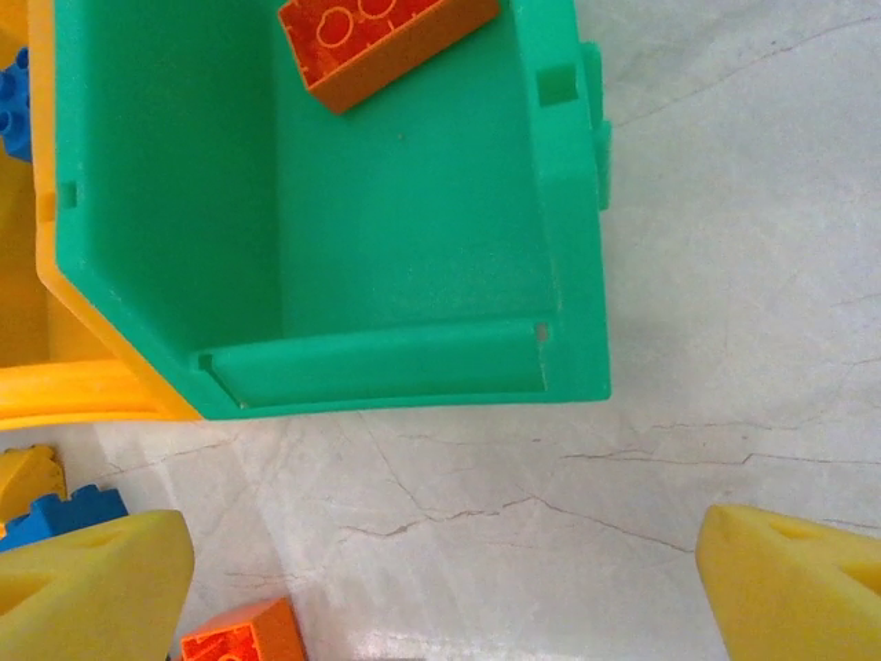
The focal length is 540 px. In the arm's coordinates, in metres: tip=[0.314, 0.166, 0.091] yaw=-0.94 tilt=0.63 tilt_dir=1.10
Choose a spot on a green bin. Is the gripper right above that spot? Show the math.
Green bin: pixel (565, 207)
Going straight down, the gripper lands at: (523, 468)
Gap right in the picture ≈ 0.023 m
Gap up in the picture ≈ 0.056 m
Picture right, in the arm's axes = (cos(yaw), sin(yaw)) = (cos(-0.94), sin(-0.94)) = (0.590, -0.808)
Picture up, in the arm's axes = (-sin(yaw), cos(yaw)) = (0.808, 0.590)
Move = gap right × picture right + gap up × picture up = 0.023 × (0.590, -0.808) + 0.056 × (0.808, 0.590) = (0.059, 0.014) m
Goal = tip + move = (0.314, 0.166) + (0.059, 0.014) = (0.373, 0.180) m
Length of the move = √(0.059² + 0.014²) = 0.061 m
Lined up (within 0.02 m)? 0.061 ≥ 0.02, so no
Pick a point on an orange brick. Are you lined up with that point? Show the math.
Orange brick: pixel (379, 33)
Going straight down, the gripper lands at: (523, 468)
Gap right in the picture ≈ -0.036 m
Gap up in the picture ≈ 0.137 m
Picture right, in the arm's axes = (cos(yaw), sin(yaw)) = (cos(-0.94), sin(-0.94)) = (0.590, -0.808)
Picture up, in the arm's axes = (-sin(yaw), cos(yaw)) = (0.808, 0.590)
Move = gap right × picture right + gap up × picture up = -0.036 × (0.590, -0.808) + 0.137 × (0.808, 0.590) = (0.089, 0.110) m
Goal = tip + move = (0.314, 0.166) + (0.089, 0.110) = (0.403, 0.276) m
Length of the move = √(0.089² + 0.110²) = 0.141 m
Lined up (within 0.02 m)? 0.141 ≥ 0.02, so no
